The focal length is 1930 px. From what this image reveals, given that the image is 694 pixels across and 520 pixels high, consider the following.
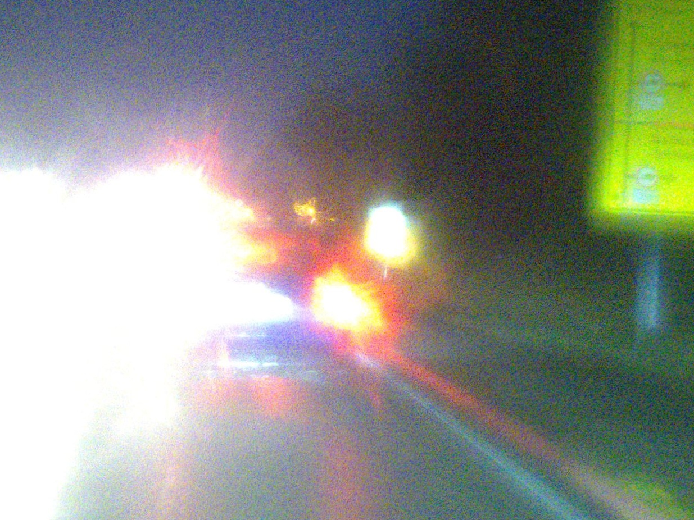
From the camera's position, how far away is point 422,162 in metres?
64.0

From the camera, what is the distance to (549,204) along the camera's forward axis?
28927mm

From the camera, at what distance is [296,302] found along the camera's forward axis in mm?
16774

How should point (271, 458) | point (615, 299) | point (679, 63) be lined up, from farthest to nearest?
1. point (615, 299)
2. point (679, 63)
3. point (271, 458)

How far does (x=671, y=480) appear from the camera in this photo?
38.9 feet

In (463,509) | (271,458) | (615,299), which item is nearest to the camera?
(463,509)

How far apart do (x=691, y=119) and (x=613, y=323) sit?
320 centimetres

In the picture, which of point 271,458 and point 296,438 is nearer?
point 271,458

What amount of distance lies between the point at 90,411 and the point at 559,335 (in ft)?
43.0

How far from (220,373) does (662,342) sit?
439 inches

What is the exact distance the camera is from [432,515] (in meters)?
11.2

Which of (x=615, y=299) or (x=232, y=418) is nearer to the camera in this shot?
(x=232, y=418)

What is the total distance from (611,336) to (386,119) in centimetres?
3526

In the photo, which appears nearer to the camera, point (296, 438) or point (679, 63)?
point (296, 438)

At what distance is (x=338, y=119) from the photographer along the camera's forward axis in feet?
209

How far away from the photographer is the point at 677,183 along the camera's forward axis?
28753 mm

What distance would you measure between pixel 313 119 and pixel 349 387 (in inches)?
1866

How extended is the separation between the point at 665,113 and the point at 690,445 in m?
15.2

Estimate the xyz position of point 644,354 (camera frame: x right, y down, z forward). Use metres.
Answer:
(3.89, 1.23, 25.35)

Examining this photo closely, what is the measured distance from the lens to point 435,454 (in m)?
14.5

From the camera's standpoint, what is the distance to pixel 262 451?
14.2 m

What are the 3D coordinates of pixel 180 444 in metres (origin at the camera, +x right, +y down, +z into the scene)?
(-1.44, 1.59, 16.65)

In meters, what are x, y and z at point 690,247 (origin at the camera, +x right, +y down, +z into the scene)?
(5.09, -0.18, 28.76)
